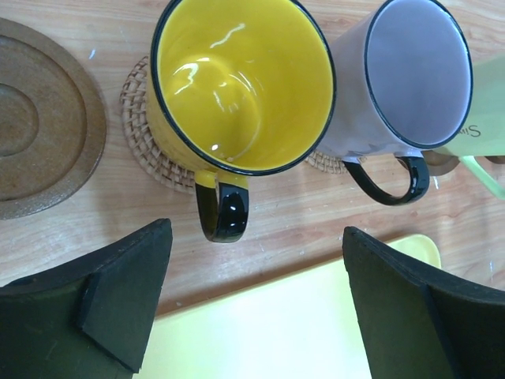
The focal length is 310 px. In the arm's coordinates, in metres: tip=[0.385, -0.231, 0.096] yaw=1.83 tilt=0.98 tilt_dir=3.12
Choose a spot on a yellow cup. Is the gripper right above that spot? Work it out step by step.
Yellow cup: pixel (241, 82)
Where the gripper would land: (213, 222)
Offset right in the image ≈ 0.011 m
Offset up in the image ≈ 0.099 m
Image right, in the arm's axes = (cos(yaw), sin(yaw)) = (cos(1.83), sin(1.83)) = (-0.256, 0.967)
Image up, in the arm's axes = (-sin(yaw), cos(yaw)) = (-0.967, -0.256)
Move = offset right × image right + offset up × image up = 0.011 × (-0.256, 0.967) + 0.099 × (-0.967, -0.256) = (-0.099, -0.015) m
Goal = tip + move = (0.385, -0.231) + (-0.099, -0.015) = (0.286, -0.246) m
Distance to move = √((-0.099)² + (-0.015)²) = 0.100 m
Lined up (within 0.02 m)? 0.100 ≥ 0.02, so no
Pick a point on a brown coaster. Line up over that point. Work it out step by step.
Brown coaster: pixel (53, 125)
Where the gripper would land: (213, 222)
Offset right in the image ≈ -0.101 m
Offset up in the image ≈ 0.056 m
Image right, in the arm's axes = (cos(yaw), sin(yaw)) = (cos(1.83), sin(1.83)) = (-0.256, 0.967)
Image up, in the arm's axes = (-sin(yaw), cos(yaw)) = (-0.967, -0.256)
Move = offset right × image right + offset up × image up = -0.101 × (-0.256, 0.967) + 0.056 × (-0.967, -0.256) = (-0.028, -0.112) m
Goal = tip + move = (0.385, -0.231) + (-0.028, -0.112) = (0.357, -0.343) m
Distance to move = √((-0.028)² + (-0.112)²) = 0.115 m
Lined up to begin with (within 0.02 m)? 0.115 ≥ 0.02, so no
